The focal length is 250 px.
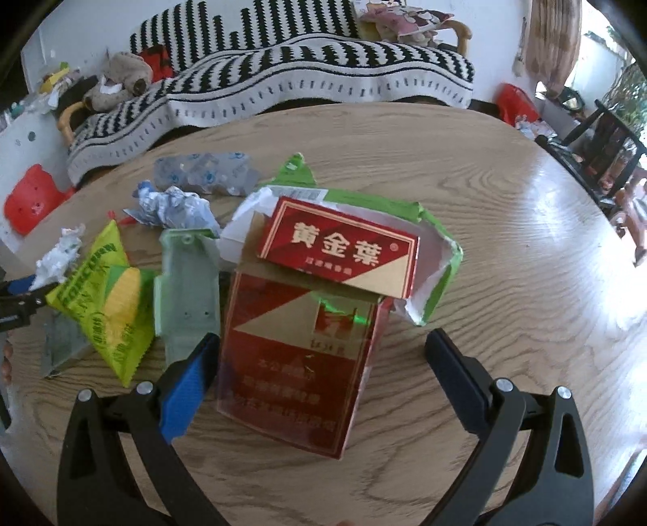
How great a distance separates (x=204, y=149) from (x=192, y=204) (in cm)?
14.8

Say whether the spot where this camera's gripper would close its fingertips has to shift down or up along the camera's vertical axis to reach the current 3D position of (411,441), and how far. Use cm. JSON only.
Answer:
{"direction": "down", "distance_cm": 4.5}

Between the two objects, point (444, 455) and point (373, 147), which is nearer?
point (444, 455)

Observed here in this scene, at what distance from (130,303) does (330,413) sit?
0.119 meters

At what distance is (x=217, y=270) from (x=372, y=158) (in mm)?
168

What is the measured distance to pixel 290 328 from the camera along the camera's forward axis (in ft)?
0.277

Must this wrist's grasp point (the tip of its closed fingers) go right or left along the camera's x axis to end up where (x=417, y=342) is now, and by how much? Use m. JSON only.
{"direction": "right", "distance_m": 0.046}

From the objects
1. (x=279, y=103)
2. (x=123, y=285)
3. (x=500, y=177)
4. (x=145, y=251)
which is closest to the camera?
(x=123, y=285)

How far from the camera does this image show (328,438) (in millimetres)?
75

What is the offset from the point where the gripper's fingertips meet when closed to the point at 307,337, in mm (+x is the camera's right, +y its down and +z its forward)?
(-7, -12, -45)

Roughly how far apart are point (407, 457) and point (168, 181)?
0.893 ft

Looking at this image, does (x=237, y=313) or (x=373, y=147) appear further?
(x=373, y=147)

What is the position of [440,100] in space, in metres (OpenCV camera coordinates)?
(0.402, -0.581, 0.658)

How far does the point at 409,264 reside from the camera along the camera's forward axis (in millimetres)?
85

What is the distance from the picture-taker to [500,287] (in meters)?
0.130

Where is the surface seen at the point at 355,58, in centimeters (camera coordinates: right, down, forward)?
(9.1, -62.7, 55.2)

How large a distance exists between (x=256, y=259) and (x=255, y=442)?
8.7 centimetres

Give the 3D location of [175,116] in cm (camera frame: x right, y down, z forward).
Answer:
(-46.1, -46.2, 56.0)

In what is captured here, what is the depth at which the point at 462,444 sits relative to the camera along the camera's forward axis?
8.4 cm

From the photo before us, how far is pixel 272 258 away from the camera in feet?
0.274

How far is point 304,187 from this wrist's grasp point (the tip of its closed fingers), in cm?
8.3

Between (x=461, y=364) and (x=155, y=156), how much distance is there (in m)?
0.395

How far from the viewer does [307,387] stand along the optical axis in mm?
81

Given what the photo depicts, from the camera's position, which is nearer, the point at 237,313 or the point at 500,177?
the point at 237,313

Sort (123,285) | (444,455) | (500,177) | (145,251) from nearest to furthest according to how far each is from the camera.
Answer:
(444,455)
(123,285)
(145,251)
(500,177)

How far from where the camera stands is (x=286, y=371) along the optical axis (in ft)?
0.270

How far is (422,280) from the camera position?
0.322 feet
